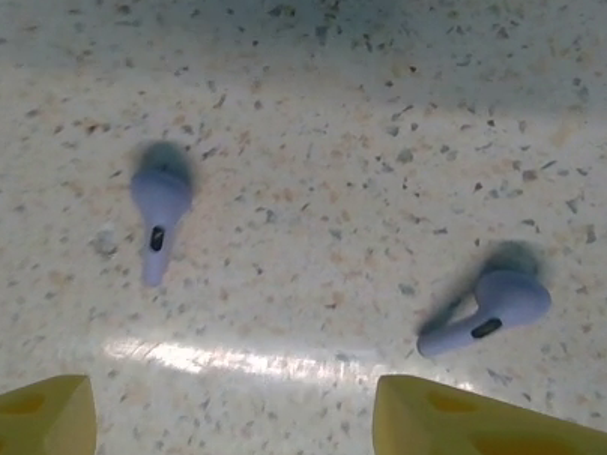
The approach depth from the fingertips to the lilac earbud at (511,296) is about 0.043 m.
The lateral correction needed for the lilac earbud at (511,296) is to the right.
